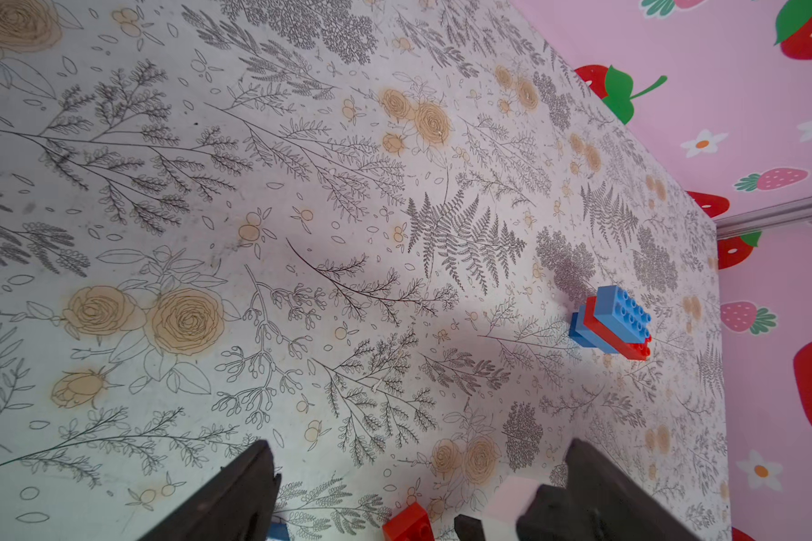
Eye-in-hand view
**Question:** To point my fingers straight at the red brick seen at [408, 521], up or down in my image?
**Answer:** Down from the camera's view.

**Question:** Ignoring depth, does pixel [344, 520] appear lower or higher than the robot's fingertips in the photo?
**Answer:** Pixel [344, 520] is lower in the photo.

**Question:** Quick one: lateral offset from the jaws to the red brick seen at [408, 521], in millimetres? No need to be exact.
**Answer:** Roughly 13 mm to the left for the red brick seen at [408, 521].

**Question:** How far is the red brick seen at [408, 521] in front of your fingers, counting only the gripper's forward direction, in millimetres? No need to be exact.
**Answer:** About 66 mm.

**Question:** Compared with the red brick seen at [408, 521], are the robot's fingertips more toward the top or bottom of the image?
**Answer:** The robot's fingertips are closer to the top edge than the red brick seen at [408, 521].

